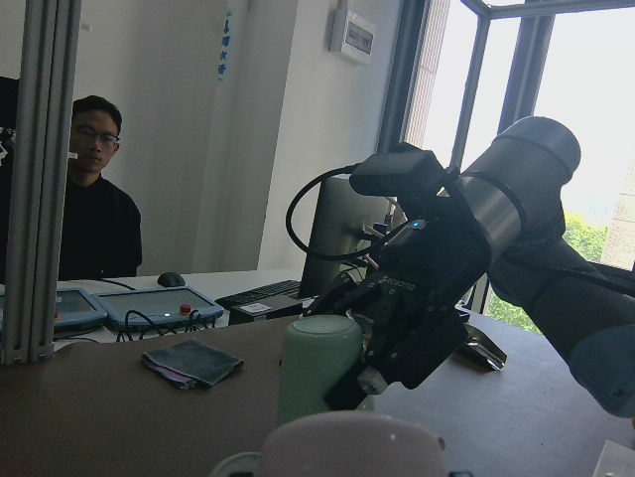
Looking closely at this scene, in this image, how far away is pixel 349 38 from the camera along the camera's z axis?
277.1 centimetres

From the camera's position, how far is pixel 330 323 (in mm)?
340

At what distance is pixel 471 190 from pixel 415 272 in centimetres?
9.2

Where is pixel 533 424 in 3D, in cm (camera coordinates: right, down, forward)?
(35.8, 30.5, 76.6)

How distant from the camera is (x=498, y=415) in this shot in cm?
77.8

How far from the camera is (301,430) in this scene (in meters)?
0.132

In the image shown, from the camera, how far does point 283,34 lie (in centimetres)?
250.5

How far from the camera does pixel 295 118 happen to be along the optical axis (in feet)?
8.631

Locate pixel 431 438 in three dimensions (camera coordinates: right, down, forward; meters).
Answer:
(0.033, 0.058, 0.134)

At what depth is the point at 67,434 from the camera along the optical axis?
54.2 cm

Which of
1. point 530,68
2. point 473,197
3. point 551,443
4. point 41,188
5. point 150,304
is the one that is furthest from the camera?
point 530,68

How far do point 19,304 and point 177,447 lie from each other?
12.59 inches

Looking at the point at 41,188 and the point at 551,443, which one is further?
the point at 551,443

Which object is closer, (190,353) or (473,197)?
(473,197)

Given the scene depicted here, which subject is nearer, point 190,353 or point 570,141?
point 570,141

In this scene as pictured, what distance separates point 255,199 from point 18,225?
2.044 meters

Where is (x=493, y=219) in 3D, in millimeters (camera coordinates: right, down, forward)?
(143, -18, 375)

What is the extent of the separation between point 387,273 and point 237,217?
96.37 inches

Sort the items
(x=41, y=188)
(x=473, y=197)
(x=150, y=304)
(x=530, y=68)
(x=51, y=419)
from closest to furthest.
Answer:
(x=473, y=197) → (x=51, y=419) → (x=41, y=188) → (x=150, y=304) → (x=530, y=68)

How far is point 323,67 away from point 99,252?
1.715 metres

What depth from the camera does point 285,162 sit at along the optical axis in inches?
104.45

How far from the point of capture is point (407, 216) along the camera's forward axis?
397mm

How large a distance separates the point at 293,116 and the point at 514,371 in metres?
1.981
